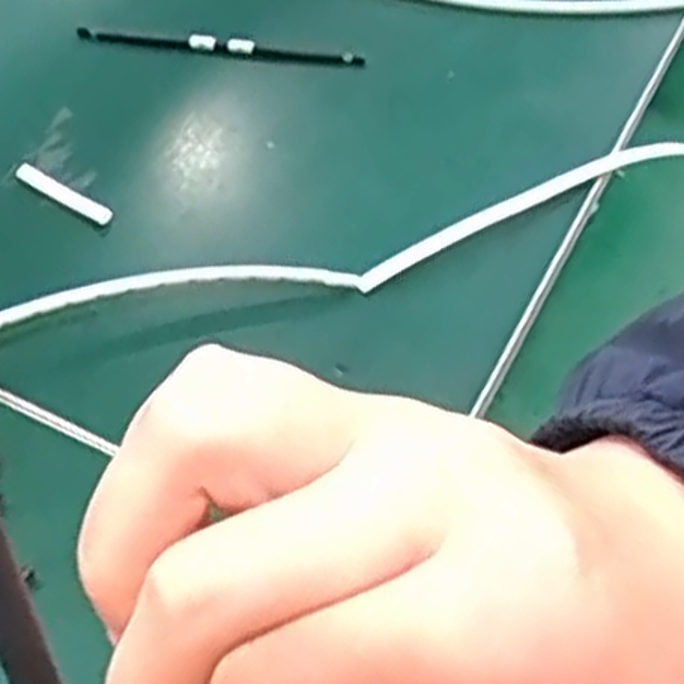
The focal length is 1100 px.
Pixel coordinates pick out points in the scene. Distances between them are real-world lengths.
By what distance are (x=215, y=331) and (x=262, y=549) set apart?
30.8 cm

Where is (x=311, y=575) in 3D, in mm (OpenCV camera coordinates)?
(-4, 33, 161)

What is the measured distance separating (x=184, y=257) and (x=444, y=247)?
0.395 ft

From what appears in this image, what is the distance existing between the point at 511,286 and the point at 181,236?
0.159m

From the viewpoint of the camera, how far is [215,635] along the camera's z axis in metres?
0.157

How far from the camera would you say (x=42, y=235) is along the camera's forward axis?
510 mm

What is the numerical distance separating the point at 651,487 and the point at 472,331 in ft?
0.952

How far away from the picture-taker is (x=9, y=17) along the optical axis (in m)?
0.612

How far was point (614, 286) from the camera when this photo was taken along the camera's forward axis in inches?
55.85

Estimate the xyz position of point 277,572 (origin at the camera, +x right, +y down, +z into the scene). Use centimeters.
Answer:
(-0.9, 3.2, 16.1)

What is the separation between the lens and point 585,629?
160mm

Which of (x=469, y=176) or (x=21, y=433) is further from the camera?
(x=469, y=176)

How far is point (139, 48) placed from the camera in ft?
1.958

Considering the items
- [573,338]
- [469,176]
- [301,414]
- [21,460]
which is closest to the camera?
[301,414]

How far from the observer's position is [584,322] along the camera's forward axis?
1.391 meters

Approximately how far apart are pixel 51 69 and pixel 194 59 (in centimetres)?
7.6

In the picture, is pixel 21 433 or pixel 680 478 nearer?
pixel 680 478

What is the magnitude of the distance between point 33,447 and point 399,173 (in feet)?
0.732

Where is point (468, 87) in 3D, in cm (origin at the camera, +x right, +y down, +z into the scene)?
(6.9, -13.9, 58.7)

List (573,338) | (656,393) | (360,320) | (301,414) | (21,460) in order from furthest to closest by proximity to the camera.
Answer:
(573,338) → (360,320) → (21,460) → (656,393) → (301,414)

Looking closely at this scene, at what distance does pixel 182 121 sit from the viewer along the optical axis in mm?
562

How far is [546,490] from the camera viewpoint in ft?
0.580

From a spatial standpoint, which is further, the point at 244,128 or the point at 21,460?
the point at 244,128
